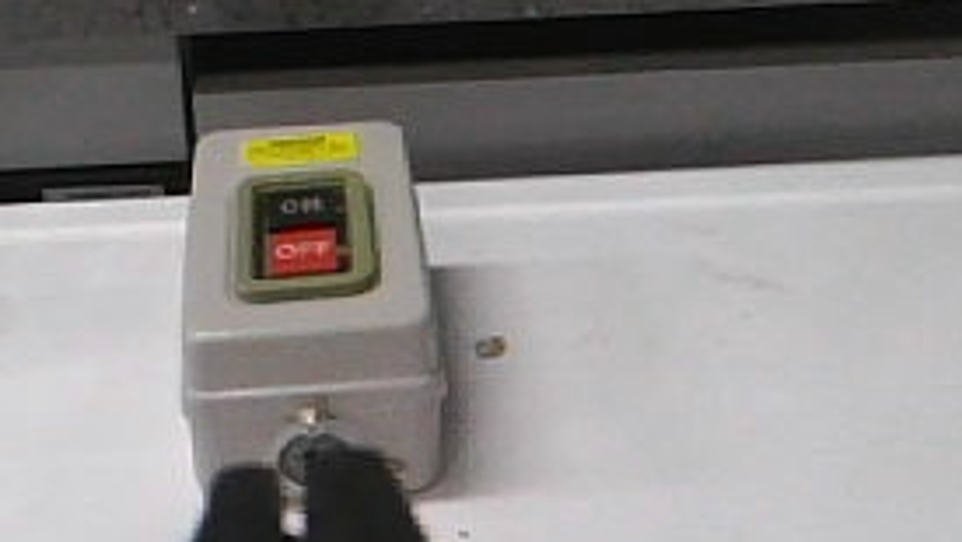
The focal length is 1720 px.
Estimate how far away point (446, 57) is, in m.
0.526
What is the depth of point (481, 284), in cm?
47.7
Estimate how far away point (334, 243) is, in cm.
40.1
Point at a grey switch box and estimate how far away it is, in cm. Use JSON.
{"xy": [313, 333], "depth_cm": 37.5}
